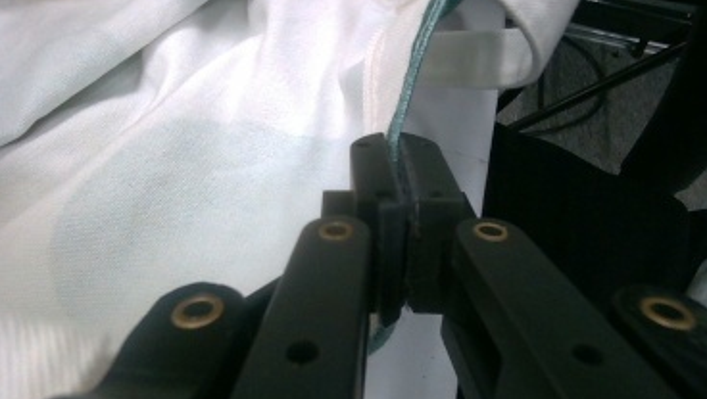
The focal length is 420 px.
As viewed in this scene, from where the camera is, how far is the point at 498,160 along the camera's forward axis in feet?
1.110

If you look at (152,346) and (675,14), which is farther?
(675,14)

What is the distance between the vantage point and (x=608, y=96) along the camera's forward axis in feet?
3.635

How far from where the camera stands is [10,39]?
0.177 metres

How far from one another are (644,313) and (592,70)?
1296 millimetres

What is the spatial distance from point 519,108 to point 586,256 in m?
0.817

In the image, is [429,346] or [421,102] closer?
[429,346]

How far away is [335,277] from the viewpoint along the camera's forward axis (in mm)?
68

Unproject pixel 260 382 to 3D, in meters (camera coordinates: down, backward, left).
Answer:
(0.022, -0.051, 0.011)

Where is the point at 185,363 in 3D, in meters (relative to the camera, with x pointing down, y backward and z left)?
(0.022, -0.054, 0.022)

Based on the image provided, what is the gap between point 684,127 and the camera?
1.059ft

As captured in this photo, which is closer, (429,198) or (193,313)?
(193,313)

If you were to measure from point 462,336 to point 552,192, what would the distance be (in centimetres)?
28.0

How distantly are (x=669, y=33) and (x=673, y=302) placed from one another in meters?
0.776

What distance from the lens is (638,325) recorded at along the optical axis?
2.35 inches

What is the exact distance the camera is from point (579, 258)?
29.3 centimetres

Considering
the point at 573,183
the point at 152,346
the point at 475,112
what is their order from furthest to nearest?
the point at 573,183 > the point at 475,112 > the point at 152,346

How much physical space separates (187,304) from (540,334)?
0.053m

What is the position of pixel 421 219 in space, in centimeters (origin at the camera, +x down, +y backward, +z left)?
(0.4, -8.8, -1.4)

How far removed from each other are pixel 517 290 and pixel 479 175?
5.18 inches

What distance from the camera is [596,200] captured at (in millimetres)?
321

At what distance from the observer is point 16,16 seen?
0.182 m

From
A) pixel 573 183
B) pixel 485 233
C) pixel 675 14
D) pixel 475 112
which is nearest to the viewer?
pixel 485 233
